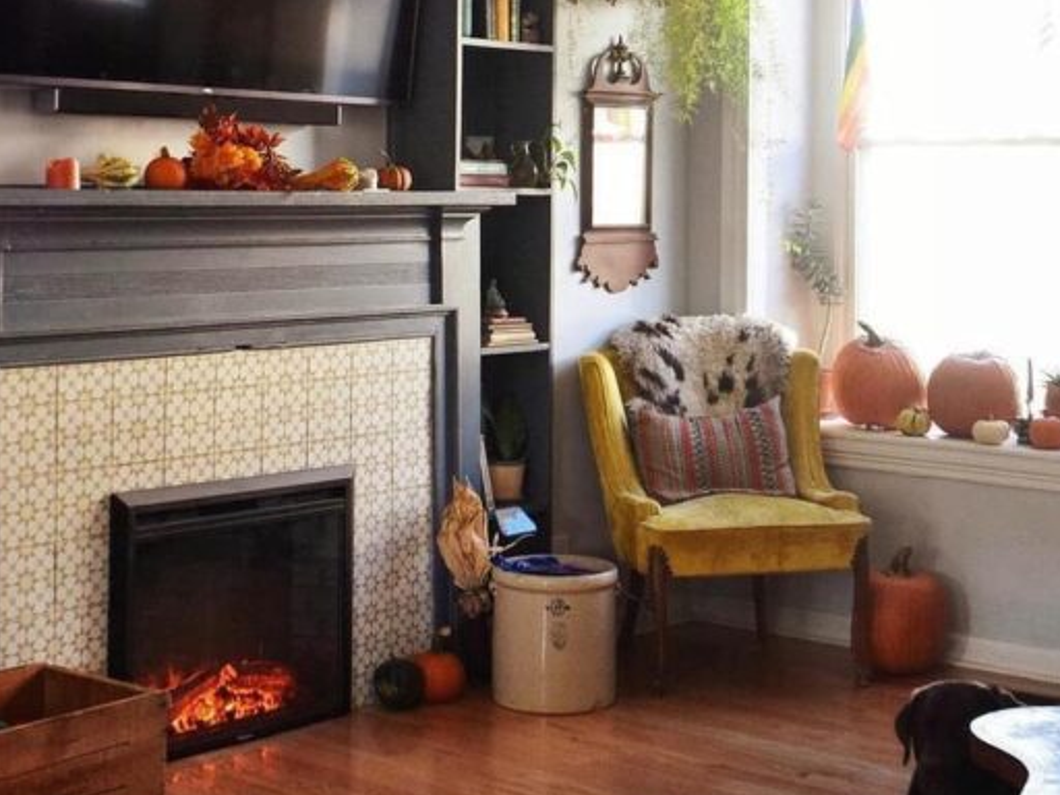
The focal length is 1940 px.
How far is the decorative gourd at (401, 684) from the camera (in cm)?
497.7
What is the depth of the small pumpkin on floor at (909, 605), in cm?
543.0
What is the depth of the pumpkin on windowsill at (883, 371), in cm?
584.4
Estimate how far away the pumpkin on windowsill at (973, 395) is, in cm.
565.6
